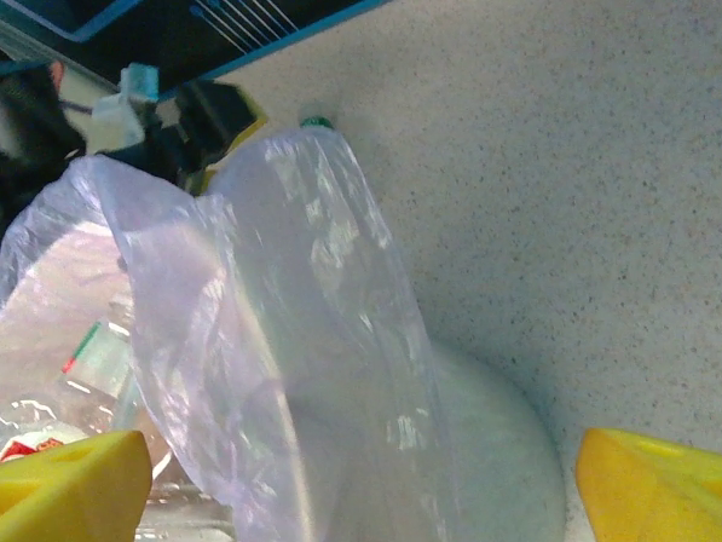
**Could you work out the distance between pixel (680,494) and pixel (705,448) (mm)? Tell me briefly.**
Straight-line distance, pixel (680,494) to pixel (705,448): 296 mm.

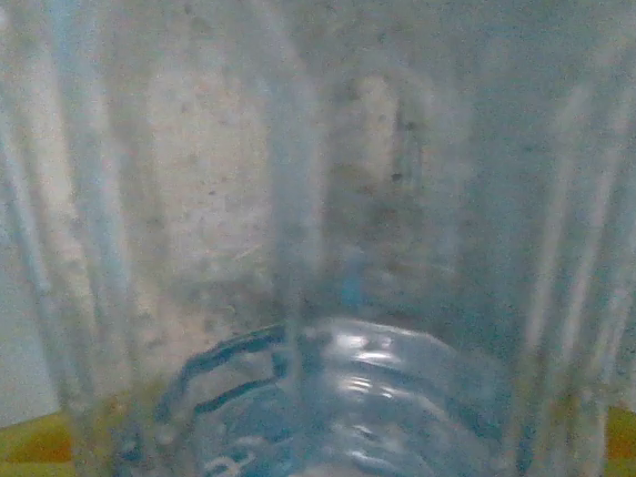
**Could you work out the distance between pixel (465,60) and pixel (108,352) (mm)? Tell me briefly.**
Straight-line distance, pixel (465,60) to pixel (108,352): 118 mm.

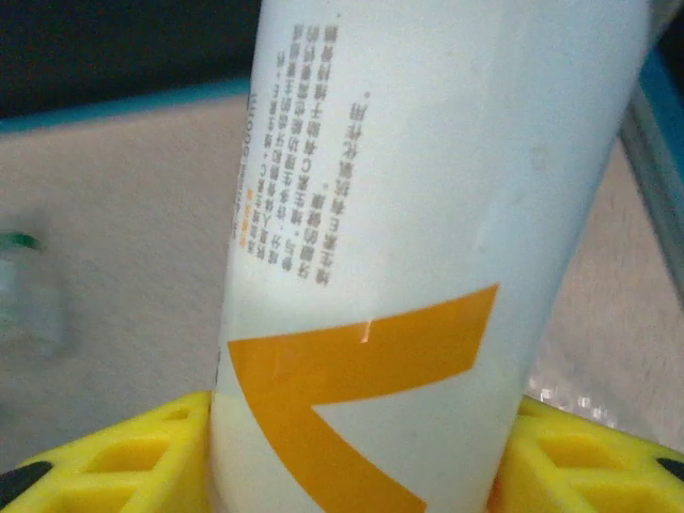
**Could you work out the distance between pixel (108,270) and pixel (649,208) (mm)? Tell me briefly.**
Straight-line distance, pixel (108,270) to pixel (649,208): 533 mm.

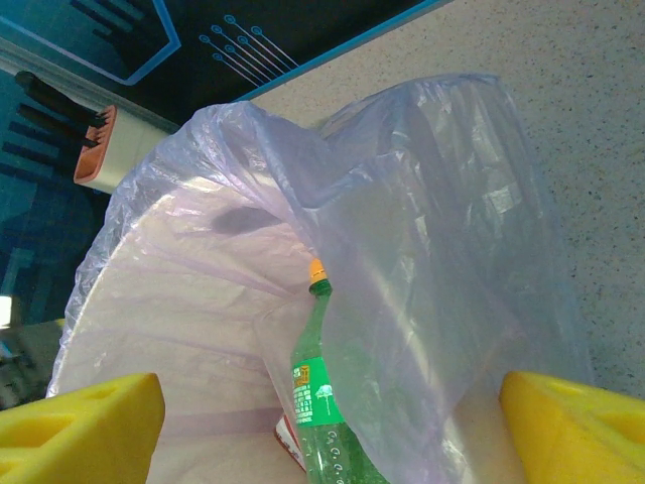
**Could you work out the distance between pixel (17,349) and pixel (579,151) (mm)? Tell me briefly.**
Straight-line distance, pixel (17,349) to pixel (579,151): 542 mm.

